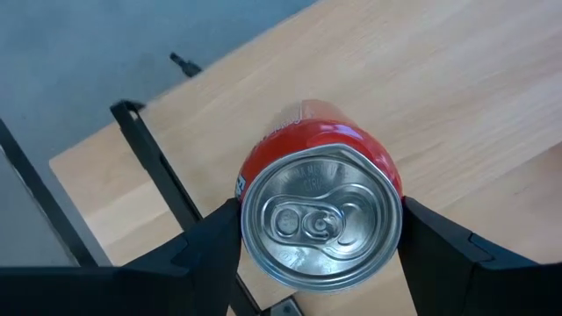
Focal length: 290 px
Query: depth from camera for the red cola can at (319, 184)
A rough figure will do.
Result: Approximately 10 cm
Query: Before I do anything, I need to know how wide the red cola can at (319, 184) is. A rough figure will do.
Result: Approximately 6 cm
